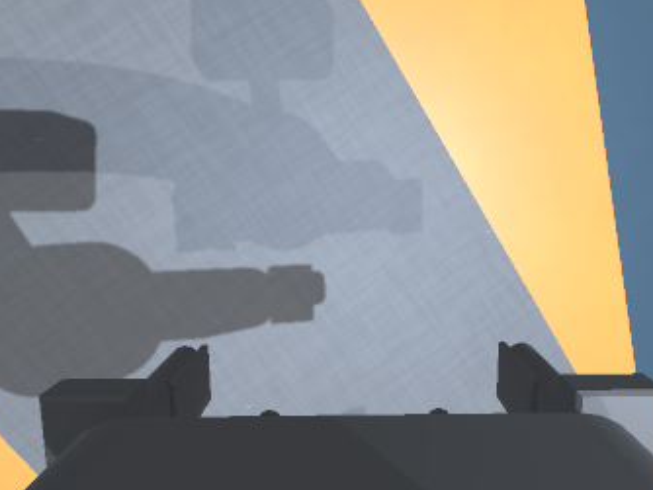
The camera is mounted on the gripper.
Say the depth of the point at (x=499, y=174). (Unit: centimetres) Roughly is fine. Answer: 30 centimeters
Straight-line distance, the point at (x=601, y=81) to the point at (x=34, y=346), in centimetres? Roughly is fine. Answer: 123 centimeters
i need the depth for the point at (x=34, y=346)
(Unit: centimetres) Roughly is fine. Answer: 27 centimeters
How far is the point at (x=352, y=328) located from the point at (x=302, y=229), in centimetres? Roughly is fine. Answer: 7 centimeters
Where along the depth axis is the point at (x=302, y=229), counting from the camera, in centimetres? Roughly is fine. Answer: 28 centimeters
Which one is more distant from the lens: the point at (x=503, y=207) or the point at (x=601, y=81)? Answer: The point at (x=601, y=81)
